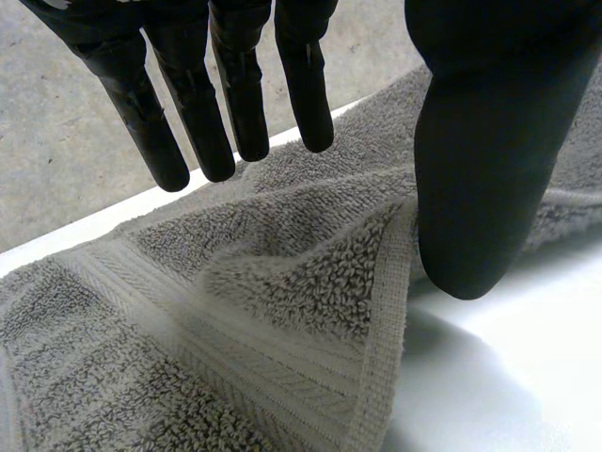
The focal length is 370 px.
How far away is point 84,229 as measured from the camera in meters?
0.540

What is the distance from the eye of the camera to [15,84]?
0.527 metres

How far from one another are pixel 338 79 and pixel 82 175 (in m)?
0.530

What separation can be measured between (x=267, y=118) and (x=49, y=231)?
42.5 centimetres

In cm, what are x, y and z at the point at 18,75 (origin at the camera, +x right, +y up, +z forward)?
(-40.8, 22.1, 52.7)

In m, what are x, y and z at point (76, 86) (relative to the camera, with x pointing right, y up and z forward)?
(-0.347, 0.220, 0.563)

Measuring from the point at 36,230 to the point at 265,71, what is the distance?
0.481m

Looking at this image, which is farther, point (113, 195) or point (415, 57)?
point (415, 57)

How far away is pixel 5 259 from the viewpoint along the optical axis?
1.693 ft

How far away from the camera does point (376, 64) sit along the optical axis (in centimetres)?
83.3

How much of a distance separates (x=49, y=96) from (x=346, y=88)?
55.2 cm

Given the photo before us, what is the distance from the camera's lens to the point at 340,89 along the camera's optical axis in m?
0.797

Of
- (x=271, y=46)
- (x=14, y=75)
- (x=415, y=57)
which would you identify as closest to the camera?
(x=14, y=75)

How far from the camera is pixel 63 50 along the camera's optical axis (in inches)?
21.55

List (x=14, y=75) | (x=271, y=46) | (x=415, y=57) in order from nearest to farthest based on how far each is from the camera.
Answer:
(x=14, y=75), (x=271, y=46), (x=415, y=57)

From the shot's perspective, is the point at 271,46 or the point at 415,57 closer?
the point at 271,46

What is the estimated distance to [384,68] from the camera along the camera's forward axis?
2.774 ft

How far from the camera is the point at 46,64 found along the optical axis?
54.0cm

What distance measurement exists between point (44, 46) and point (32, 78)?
5.0 centimetres

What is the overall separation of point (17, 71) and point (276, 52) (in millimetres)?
419

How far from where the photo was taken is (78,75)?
0.562 metres

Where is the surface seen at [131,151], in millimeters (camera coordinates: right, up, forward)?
(-287, 131, 618)
